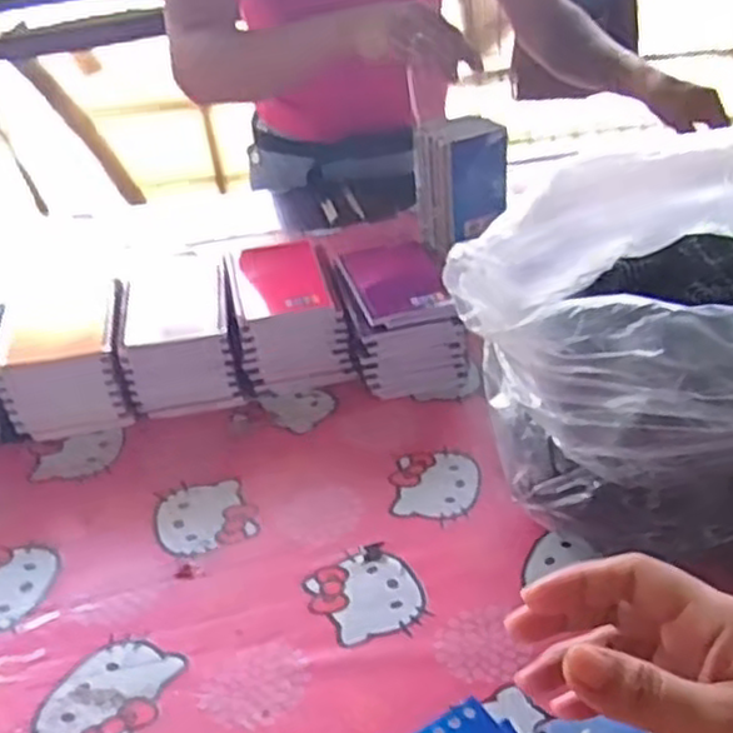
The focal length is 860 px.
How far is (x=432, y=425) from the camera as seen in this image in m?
0.766

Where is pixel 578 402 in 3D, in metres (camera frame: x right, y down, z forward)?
(0.149, 0.025, 0.581)

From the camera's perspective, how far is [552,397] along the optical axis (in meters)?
0.595

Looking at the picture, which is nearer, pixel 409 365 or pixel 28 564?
pixel 28 564

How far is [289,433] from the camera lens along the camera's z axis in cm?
77.4

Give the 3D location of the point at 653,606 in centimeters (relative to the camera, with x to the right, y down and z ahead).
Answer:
(10.5, 8.8, 29.4)

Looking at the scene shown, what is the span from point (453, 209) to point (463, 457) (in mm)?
392

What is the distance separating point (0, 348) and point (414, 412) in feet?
1.120

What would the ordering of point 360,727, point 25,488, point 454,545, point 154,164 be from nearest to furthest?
point 360,727 → point 454,545 → point 25,488 → point 154,164

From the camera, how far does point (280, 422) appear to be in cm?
78.8

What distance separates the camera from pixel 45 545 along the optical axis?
68.7cm

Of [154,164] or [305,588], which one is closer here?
[305,588]

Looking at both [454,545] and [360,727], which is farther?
[454,545]

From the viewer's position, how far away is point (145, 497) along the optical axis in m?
0.722

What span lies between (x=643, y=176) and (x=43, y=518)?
527 mm

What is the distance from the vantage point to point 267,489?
0.712 meters

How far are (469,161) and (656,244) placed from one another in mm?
392

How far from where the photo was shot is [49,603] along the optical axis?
63.8 centimetres

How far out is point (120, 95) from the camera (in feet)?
5.640

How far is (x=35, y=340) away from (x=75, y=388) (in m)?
0.049

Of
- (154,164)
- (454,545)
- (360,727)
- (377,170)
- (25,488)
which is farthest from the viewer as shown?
(154,164)

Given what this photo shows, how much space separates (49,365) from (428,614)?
15.48 inches

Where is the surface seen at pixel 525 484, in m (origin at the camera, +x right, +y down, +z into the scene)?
(0.121, 0.089, 0.626)
